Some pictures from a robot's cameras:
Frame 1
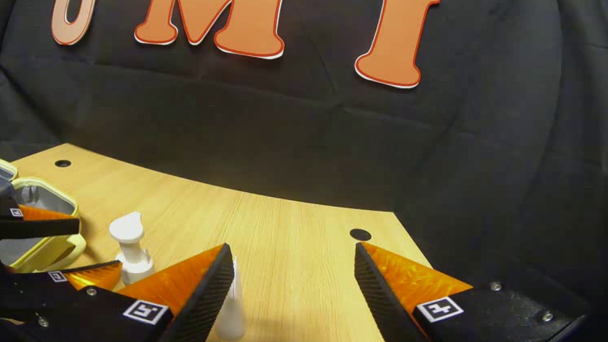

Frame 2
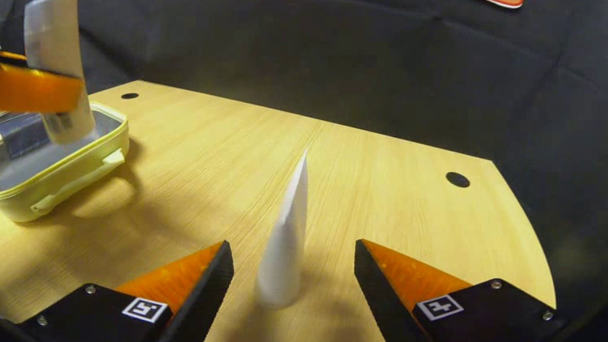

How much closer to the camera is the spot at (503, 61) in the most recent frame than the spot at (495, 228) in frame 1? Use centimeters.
27.7 cm
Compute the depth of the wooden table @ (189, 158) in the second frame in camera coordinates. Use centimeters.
38.7 cm
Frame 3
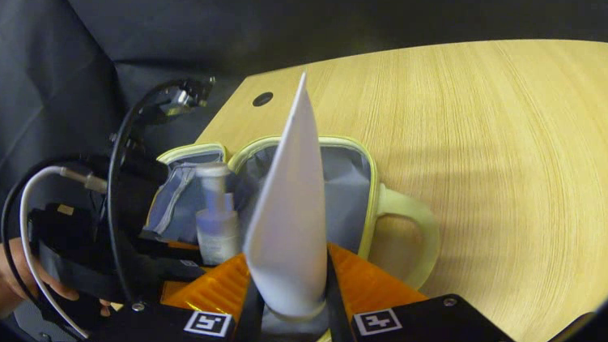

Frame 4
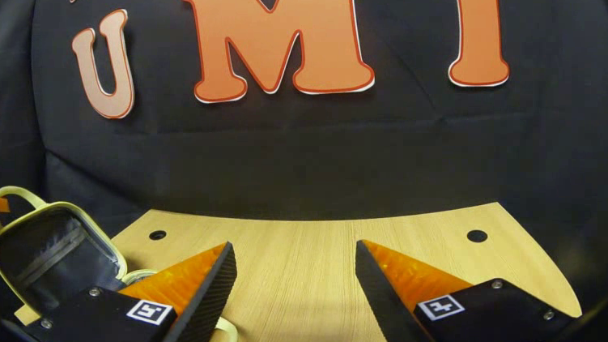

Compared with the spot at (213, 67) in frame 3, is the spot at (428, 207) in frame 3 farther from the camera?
no
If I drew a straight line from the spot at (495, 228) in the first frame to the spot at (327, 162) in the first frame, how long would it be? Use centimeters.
58.0 cm
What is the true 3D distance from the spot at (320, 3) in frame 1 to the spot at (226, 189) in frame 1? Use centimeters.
52.4 cm
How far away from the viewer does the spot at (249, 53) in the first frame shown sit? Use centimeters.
44.4 cm
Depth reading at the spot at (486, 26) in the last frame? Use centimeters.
31.7 cm
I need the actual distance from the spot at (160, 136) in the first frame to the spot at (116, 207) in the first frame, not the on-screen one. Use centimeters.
22.3 cm
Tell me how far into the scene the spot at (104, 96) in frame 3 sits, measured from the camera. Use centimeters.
55.5 cm
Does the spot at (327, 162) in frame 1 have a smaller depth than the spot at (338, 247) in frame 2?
no
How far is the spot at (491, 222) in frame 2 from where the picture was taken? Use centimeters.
33.2 cm
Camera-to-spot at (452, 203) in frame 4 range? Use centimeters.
56.0 cm
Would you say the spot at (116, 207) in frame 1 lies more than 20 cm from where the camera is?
yes
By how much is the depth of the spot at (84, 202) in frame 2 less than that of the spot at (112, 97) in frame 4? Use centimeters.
22.0 cm
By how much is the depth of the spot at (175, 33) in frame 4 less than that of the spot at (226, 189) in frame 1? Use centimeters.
23.7 cm
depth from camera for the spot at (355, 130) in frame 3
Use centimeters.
40.0 cm
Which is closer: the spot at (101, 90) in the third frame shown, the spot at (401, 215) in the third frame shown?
the spot at (401, 215) in the third frame shown
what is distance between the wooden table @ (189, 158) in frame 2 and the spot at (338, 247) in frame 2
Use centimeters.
27.1 cm
